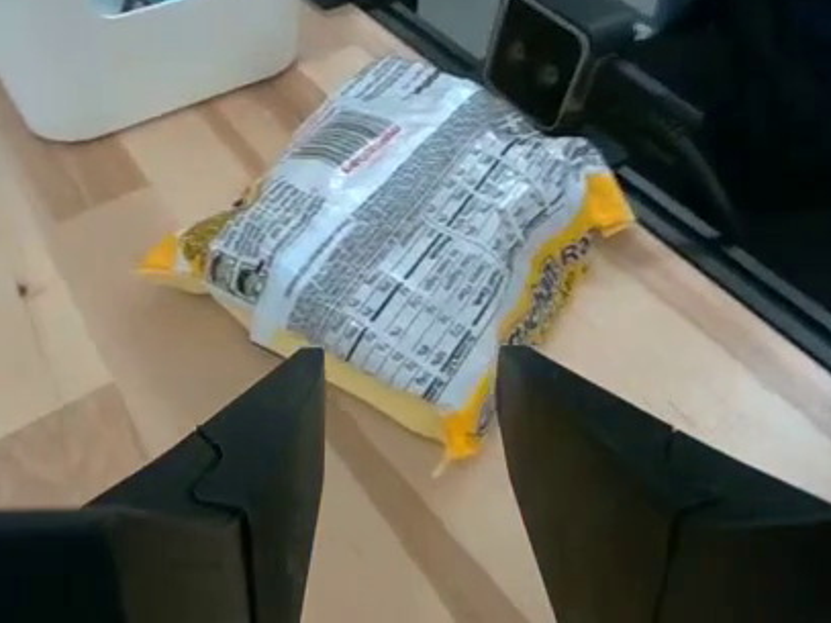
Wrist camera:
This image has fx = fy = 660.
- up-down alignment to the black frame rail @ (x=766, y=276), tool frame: Down: 0.03 m.
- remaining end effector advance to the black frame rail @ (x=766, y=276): 0.12 m.
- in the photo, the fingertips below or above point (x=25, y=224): Below.
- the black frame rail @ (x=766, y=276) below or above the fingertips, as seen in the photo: Above.
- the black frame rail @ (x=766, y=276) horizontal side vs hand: Right.
